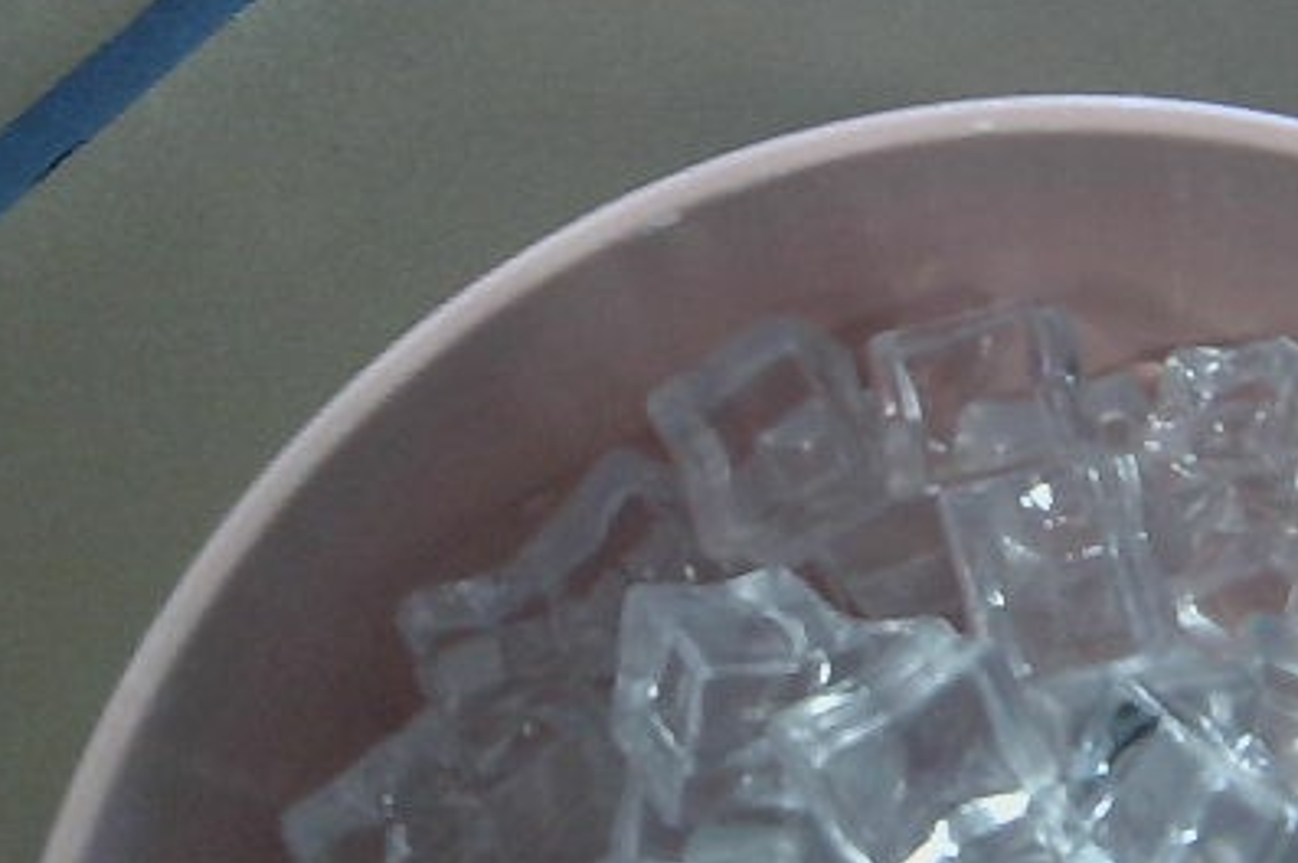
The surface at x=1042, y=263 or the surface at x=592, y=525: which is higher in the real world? surface at x=1042, y=263
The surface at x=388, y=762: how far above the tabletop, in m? 0.05
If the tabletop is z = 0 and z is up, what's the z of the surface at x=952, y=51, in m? 0.00
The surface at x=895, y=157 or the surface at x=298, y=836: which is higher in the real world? surface at x=895, y=157
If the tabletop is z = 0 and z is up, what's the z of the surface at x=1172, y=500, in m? 0.05
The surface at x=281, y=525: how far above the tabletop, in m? 0.10
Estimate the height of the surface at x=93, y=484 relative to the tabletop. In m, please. 0.00
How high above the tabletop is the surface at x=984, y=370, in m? 0.06
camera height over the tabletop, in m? 0.24
